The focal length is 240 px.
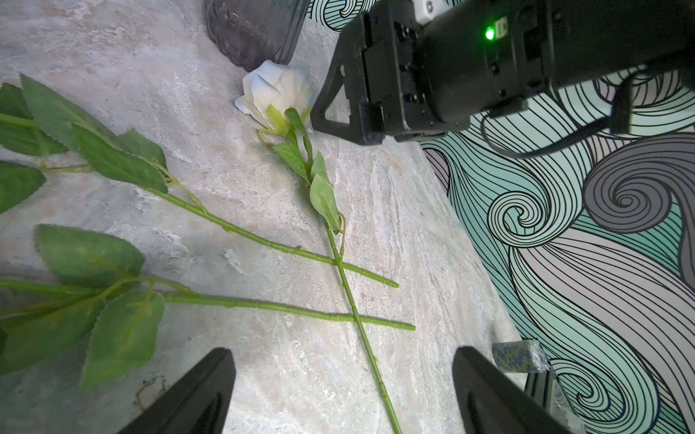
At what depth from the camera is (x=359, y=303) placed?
0.846 ft

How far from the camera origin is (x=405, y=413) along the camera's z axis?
9.36 inches

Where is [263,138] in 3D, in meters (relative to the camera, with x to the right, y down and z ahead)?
(-0.087, -0.085, 0.266)

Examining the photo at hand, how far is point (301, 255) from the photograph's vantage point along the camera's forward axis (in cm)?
23.6

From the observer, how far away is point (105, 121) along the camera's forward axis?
0.587ft

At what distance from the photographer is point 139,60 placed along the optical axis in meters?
0.214

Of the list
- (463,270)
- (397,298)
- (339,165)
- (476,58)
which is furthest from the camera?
(463,270)

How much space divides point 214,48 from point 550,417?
0.373 m

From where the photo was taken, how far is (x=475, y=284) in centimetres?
43.6

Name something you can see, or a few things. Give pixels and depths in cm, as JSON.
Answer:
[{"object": "small roll", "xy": [518, 355], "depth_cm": 35.1}, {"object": "crossed stems", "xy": [339, 262], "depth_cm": 24.7}]

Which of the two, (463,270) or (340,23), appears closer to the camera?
(463,270)

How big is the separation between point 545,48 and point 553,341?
595 millimetres

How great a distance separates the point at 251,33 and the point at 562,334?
70.7 cm

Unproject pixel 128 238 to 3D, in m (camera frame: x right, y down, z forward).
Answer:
(-0.141, 0.011, 0.160)

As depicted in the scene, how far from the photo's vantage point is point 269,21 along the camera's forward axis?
26.2cm

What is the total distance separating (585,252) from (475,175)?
0.230 m

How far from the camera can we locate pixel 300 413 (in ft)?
0.597

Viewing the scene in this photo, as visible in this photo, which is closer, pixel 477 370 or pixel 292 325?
pixel 477 370
